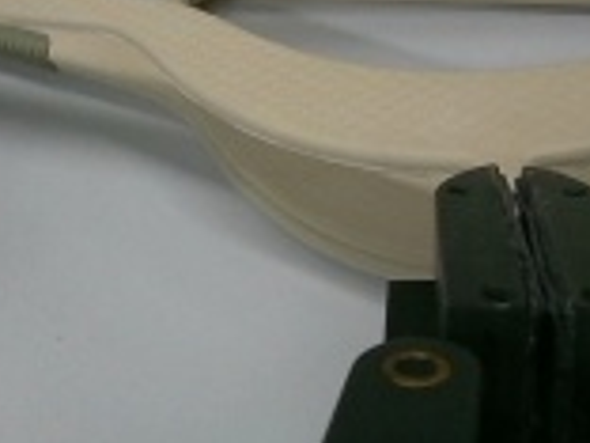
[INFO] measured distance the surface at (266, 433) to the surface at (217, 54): 68 mm
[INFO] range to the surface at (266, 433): 152 mm
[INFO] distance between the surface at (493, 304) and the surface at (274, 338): 90 mm
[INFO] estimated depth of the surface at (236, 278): 166 mm
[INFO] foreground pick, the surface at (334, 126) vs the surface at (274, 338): The surface at (334, 126)
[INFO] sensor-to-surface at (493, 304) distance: 72 mm
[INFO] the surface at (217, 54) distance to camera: 128 mm
